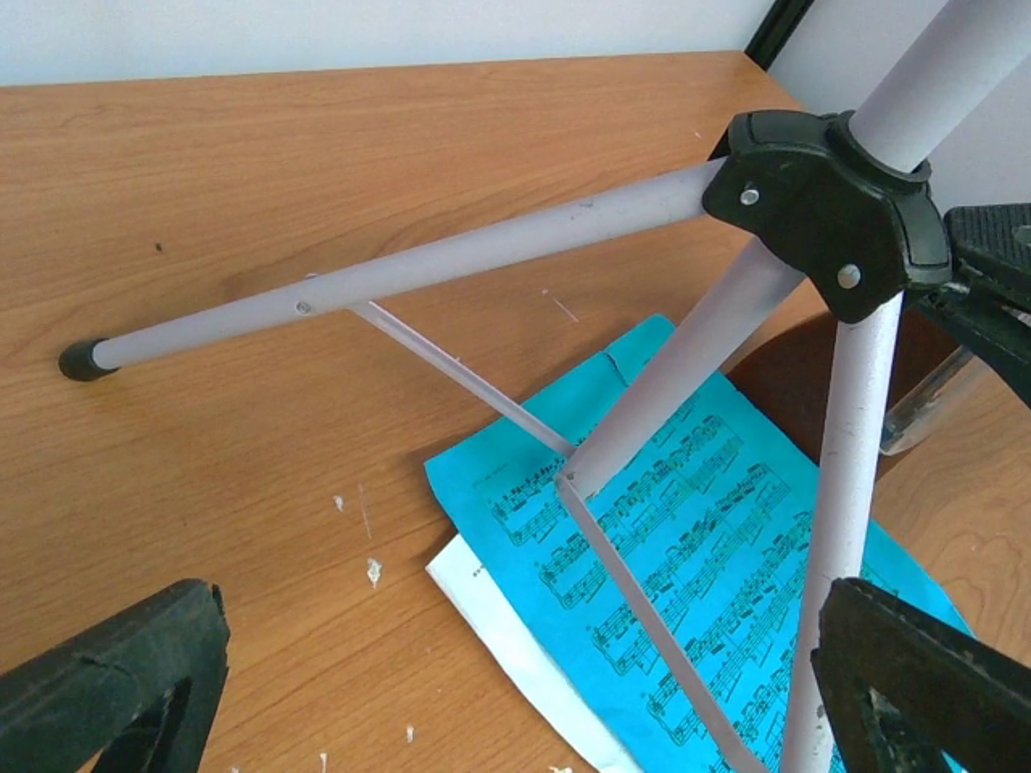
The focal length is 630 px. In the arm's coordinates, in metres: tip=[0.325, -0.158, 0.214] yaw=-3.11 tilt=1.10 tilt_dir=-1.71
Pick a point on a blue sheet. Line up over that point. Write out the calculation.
Blue sheet: at (706, 514)
Going straight down, the gripper lands at: (366, 763)
Gap right in the picture ≈ 0.177 m
Gap up in the picture ≈ 0.130 m
Picture right, in the arm's axes = (cos(yaw), sin(yaw)) = (cos(-3.11), sin(-3.11)) = (-1.000, -0.032)
Picture up, in the arm's axes = (-sin(yaw), cos(yaw)) = (0.032, -1.000)
Move = gap right × picture right + gap up × picture up = 0.177 × (-1.000, -0.032) + 0.130 × (0.032, -1.000) = (-0.173, -0.136) m
New position = tip + move = (0.325, -0.158) + (-0.173, -0.136) = (0.152, -0.294) m
Distance to move = √((-0.173)² + (-0.136)²) = 0.220 m
Already lined up (within 0.02 m)? 0.220 ≥ 0.02, so no
